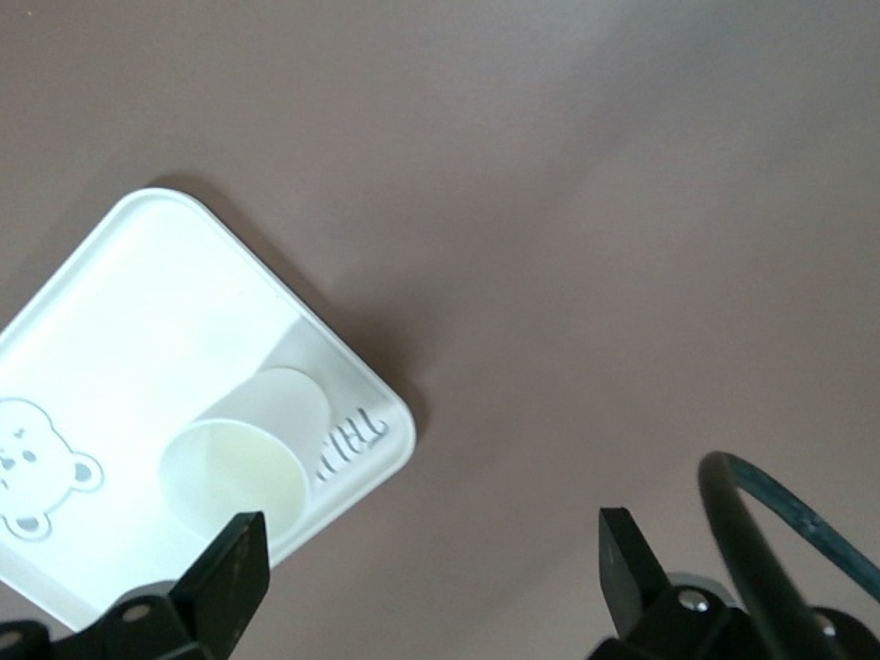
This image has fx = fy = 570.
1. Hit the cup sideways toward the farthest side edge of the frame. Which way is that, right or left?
Right
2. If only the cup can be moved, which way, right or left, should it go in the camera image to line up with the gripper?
Right
